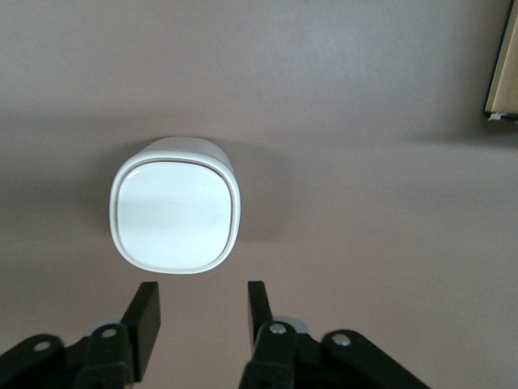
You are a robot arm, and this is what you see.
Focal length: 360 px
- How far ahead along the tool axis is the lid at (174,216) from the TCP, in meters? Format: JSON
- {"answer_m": 0.205}
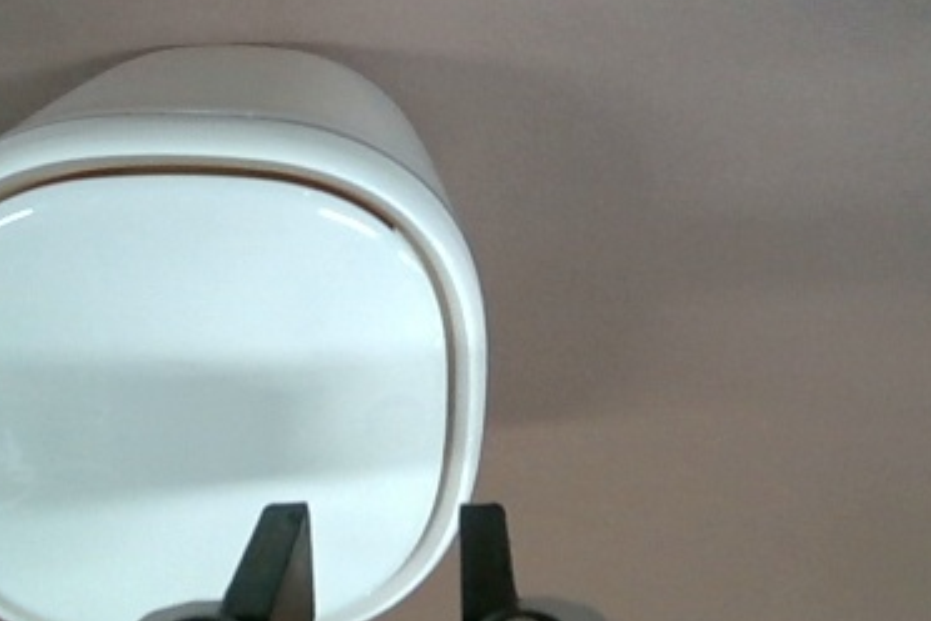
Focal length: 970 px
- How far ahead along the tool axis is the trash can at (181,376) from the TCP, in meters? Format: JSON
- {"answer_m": 0.053}
